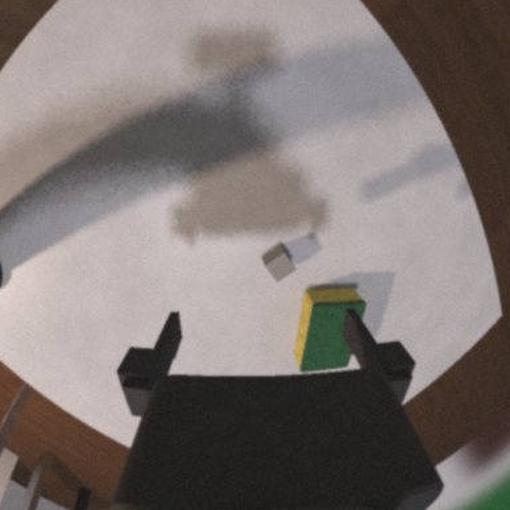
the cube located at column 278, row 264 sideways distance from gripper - 20 millimeters to the right
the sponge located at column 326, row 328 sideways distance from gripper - 74 millimeters to the right
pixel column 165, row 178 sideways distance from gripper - 86 millimeters to the left
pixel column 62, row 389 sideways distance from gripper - 290 millimeters to the left
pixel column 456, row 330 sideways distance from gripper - 337 millimeters to the right
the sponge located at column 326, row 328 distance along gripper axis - 96 millimeters
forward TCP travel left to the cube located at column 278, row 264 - 97 millimeters
